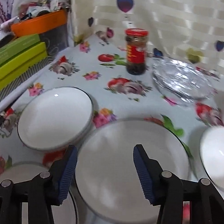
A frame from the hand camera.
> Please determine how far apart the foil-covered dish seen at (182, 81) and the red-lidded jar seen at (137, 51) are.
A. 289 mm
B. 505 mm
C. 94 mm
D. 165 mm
D
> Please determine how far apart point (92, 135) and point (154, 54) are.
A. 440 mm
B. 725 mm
A
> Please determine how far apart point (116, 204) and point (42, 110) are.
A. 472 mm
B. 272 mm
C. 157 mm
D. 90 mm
B
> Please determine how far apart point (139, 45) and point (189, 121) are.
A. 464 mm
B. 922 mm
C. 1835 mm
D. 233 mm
D
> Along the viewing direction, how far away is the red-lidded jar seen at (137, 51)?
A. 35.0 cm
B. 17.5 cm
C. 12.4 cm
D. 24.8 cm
A
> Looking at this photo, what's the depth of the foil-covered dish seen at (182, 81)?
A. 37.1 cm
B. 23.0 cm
A
